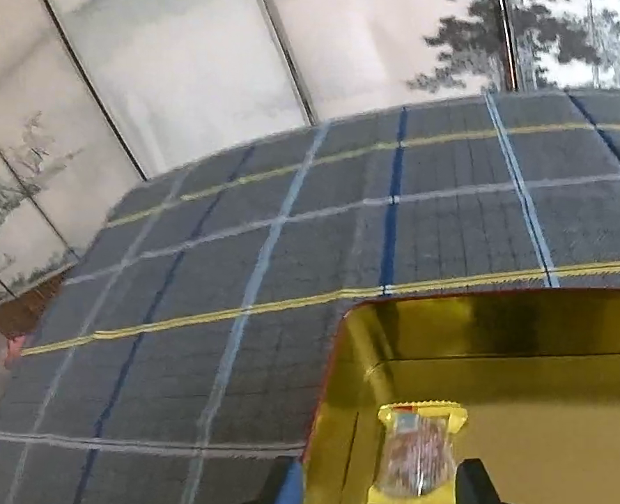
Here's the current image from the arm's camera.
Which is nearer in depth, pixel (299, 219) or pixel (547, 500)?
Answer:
Pixel (547, 500)
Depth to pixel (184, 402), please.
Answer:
25.9 cm
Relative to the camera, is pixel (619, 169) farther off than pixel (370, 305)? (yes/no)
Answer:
Yes
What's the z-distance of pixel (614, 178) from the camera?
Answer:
28.4 cm
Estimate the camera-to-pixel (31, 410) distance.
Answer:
32.9 cm
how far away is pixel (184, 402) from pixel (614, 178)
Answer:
36.7 cm
